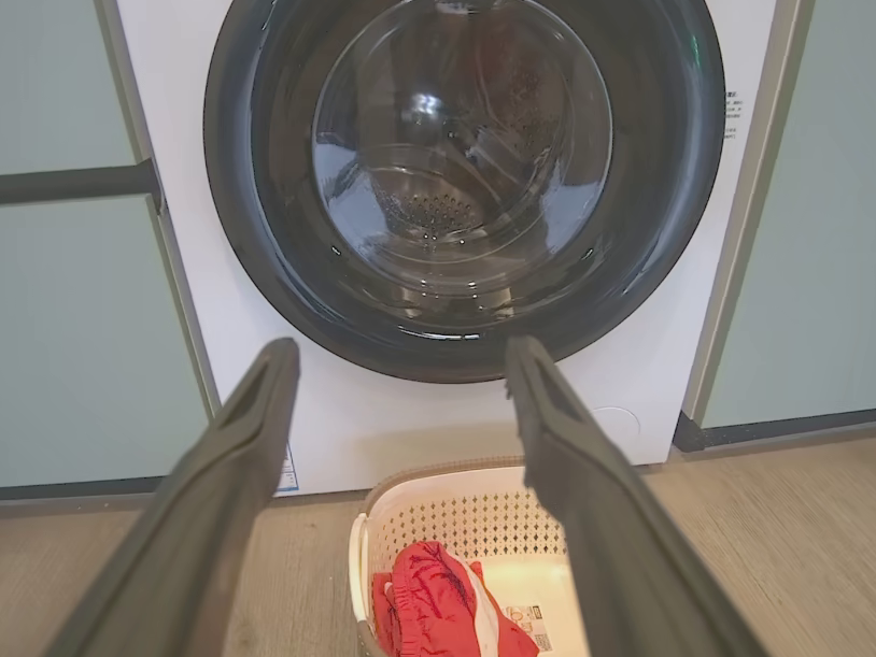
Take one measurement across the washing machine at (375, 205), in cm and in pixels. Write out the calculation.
Actual size ~ 58.4 cm
Edge pixels: (166, 205), (730, 205)
Apparent size = 730 - 166 = 564 px
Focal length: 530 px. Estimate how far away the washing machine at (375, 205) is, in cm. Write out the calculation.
Distance from the camera = focal length * actual size / apparent size = 530 * 58.4 / 564 = 54.9 cm
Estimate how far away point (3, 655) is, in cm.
57.3
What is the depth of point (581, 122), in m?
0.51
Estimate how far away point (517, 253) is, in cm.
57.8
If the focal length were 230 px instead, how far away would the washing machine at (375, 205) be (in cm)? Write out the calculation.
Distance from the camera = focal length * actual size / apparent size = 230 * 58.4 / 564 = 23.8 cm
